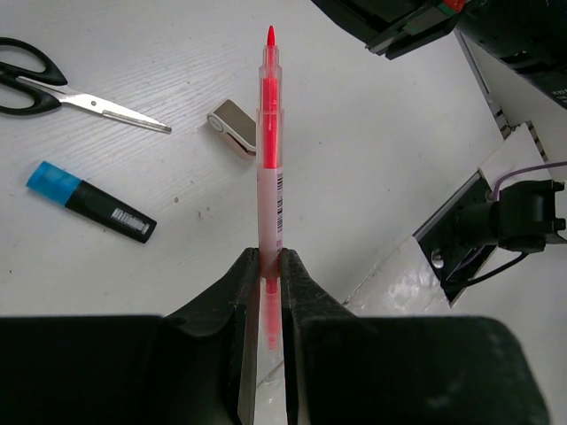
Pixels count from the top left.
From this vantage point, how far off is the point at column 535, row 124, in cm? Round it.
67 cm or so.
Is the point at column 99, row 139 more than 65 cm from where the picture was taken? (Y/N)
N
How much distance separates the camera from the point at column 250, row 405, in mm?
Somewhere near 93 mm.
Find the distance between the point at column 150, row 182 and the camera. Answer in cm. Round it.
Its depth is about 33 cm.
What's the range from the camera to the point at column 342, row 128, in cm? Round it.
Somewhere near 46 cm.
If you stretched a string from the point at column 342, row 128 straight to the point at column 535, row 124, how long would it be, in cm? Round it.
Just about 47 cm.
